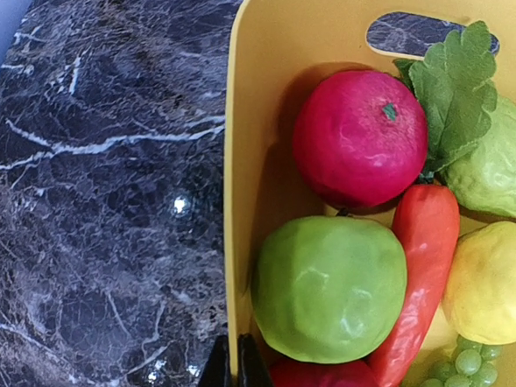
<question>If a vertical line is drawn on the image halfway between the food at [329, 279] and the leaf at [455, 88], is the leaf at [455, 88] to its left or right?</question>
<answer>Right</answer>
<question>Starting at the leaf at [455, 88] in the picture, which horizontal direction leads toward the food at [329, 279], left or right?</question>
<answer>Left</answer>
